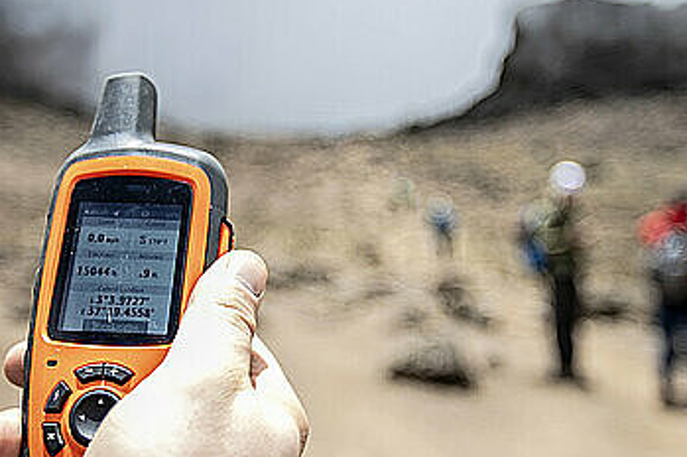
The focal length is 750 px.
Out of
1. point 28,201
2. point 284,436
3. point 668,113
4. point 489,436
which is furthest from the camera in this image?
point 668,113

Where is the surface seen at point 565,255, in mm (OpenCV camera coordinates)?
(2121, 255, 7126)

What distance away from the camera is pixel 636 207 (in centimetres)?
2770

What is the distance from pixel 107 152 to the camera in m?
2.09

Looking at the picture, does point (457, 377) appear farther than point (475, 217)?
No

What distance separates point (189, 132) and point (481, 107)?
29752mm

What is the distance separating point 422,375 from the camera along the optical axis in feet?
20.8

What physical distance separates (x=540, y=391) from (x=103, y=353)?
5.60 meters

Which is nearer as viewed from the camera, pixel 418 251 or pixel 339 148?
pixel 418 251

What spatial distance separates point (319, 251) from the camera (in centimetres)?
1796

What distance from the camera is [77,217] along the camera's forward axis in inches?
82.2

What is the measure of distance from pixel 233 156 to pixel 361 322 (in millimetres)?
25554

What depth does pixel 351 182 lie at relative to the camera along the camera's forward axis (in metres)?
30.7

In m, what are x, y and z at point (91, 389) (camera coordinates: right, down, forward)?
(-0.63, 0.40, 1.84)

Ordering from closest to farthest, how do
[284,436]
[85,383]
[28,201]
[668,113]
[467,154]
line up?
[284,436]
[85,383]
[28,201]
[467,154]
[668,113]

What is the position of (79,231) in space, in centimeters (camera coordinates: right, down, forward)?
(-74, 1, 209)

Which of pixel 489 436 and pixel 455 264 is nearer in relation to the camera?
pixel 489 436

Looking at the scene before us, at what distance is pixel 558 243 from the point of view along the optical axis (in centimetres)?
715

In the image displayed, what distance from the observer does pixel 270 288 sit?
1058 cm

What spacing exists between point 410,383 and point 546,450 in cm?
138

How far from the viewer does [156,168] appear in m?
2.08

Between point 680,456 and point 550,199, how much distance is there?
2646mm

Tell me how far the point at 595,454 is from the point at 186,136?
32.0 metres
